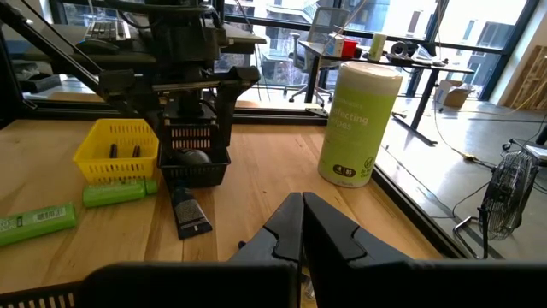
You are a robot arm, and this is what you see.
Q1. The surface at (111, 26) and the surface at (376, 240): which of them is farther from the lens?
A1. surface at (111, 26)

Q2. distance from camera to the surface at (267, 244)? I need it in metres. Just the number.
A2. 0.064

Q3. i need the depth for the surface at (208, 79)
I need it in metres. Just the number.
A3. 0.340

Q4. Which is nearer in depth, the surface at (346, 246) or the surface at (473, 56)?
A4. surface at (346, 246)

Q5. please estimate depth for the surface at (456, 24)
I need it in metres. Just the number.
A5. 3.830

